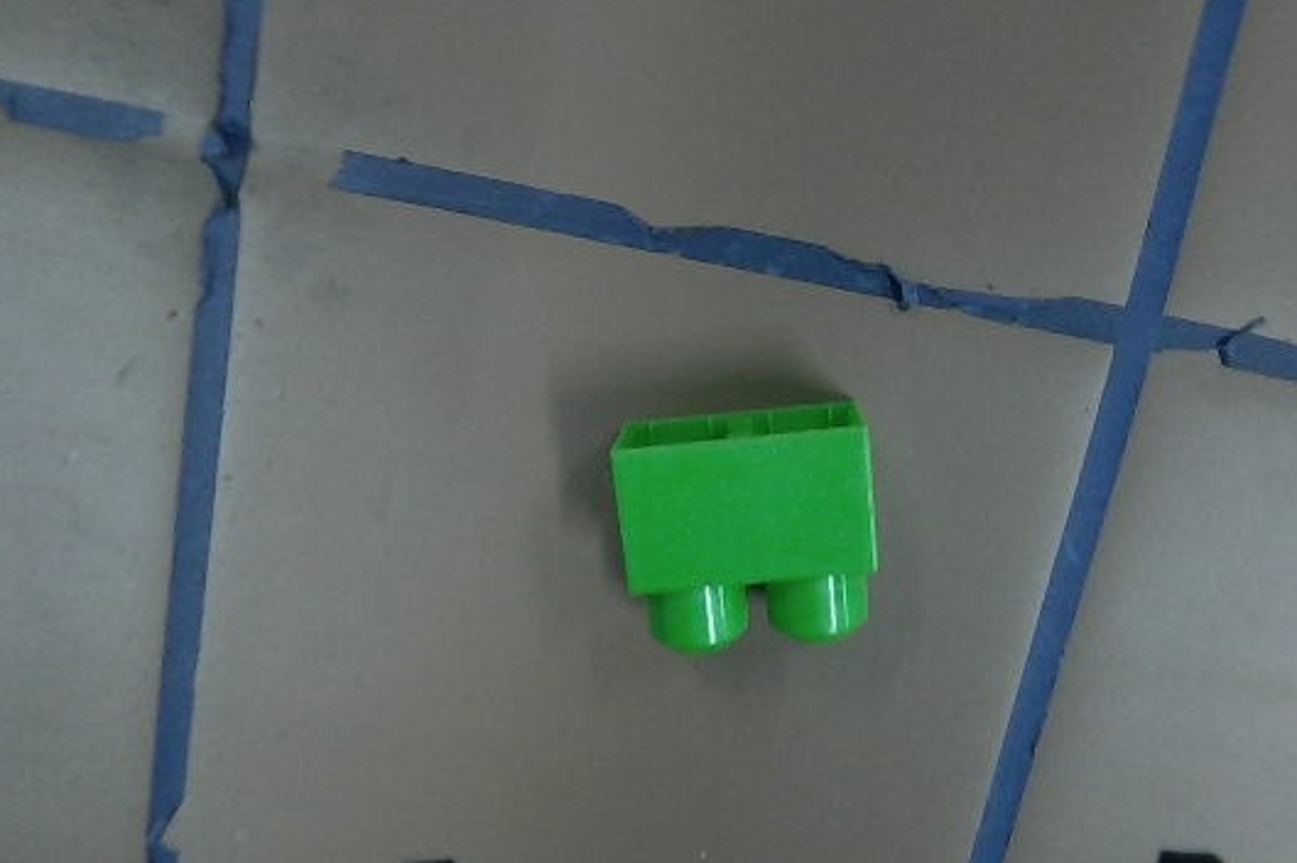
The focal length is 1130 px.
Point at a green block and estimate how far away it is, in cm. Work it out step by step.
Position in the image: (736, 498)
Endpoints: (624, 541), (873, 517)
Size in the image = sqrt((873 - 624)^2 + (541 - 517)^2) = 250 px
Real size: about 6.1 cm
Depth = focal length * real size / size in the image = 1130 * 6.1 / 250 = 27.6 cm
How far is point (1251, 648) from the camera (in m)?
0.32
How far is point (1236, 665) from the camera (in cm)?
31.7
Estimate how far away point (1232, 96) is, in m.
0.28
